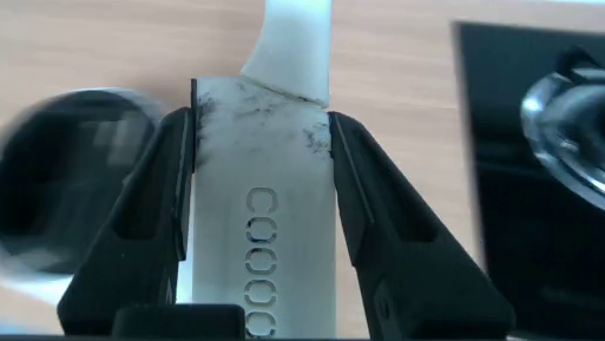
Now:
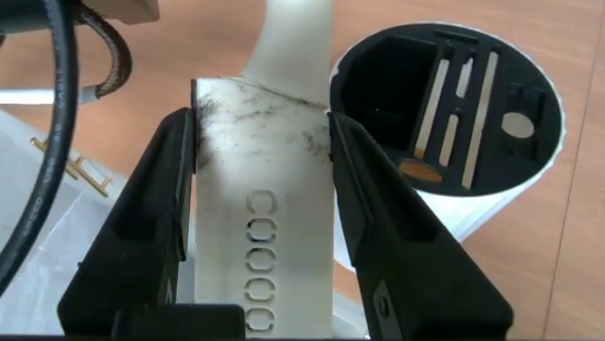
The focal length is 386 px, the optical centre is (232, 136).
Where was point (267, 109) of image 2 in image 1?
moved
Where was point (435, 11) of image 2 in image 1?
[207, 43]
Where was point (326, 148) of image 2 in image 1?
moved
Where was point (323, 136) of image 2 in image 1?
moved
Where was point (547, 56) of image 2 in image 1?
hidden
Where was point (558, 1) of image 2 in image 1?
hidden
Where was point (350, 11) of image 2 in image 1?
[131, 54]
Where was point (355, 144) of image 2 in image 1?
on the gripper
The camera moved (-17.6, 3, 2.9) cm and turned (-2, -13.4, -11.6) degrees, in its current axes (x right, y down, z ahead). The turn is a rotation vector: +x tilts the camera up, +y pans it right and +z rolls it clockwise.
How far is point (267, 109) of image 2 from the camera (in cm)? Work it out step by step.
In image 1: it moved, so can't triangulate
Depth by eye: about 13.3 cm
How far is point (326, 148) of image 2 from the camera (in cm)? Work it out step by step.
In image 1: it moved, so can't triangulate
Depth by eye: about 13.1 cm
